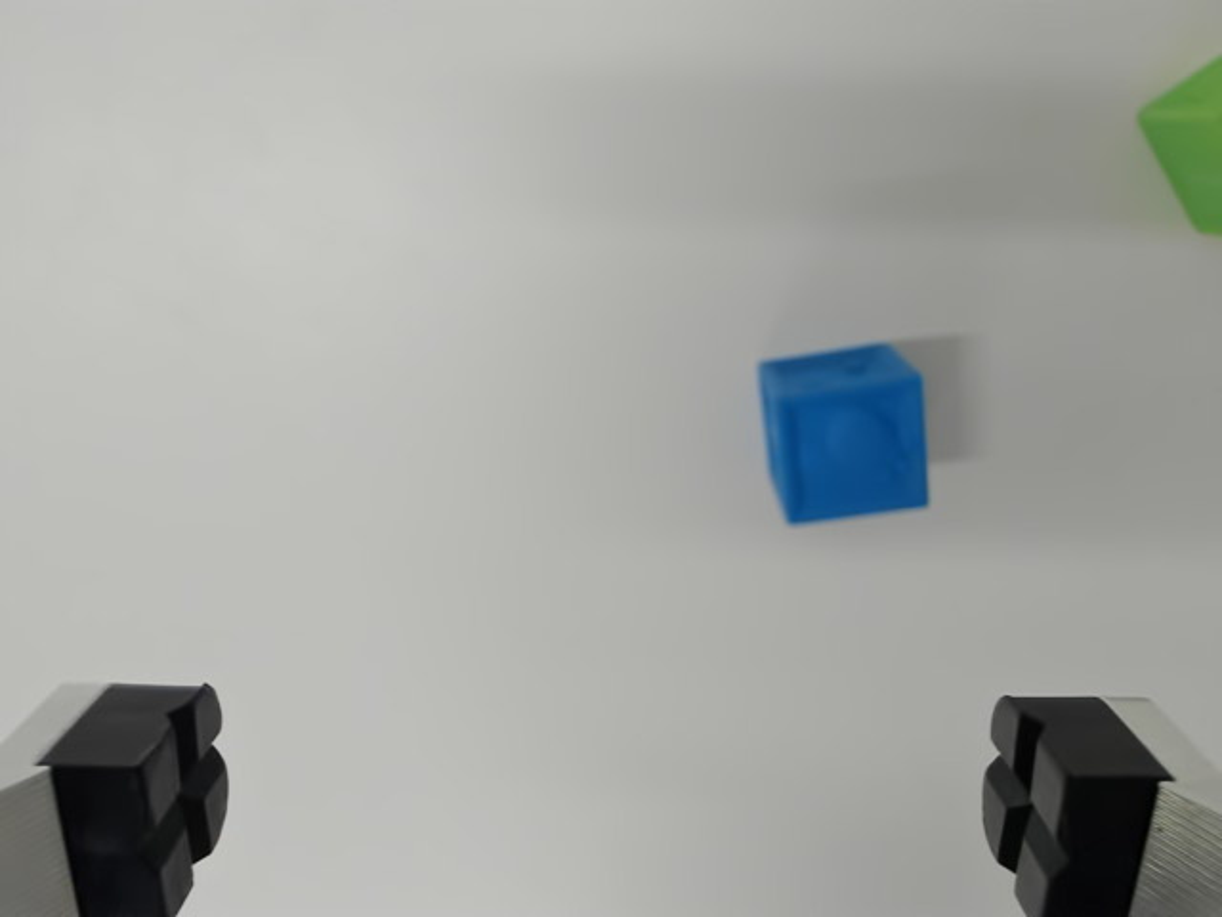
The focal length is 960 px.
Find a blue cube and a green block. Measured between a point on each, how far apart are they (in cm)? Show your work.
Blue cube: at (842, 409), depth ≈ 36.2 cm
Green block: at (1180, 123), depth ≈ 34.5 cm
Offset in the image plane ≈ 15.3 cm
Depth offset = 36.2 - 34.5 = 1.7 cm
Straight-line distance = √(offset in the image plane² + depth offset²) = √(15.3² + 1.7²) = 15.4 cm
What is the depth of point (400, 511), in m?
0.432
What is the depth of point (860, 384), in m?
0.360
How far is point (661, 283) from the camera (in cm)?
39.8
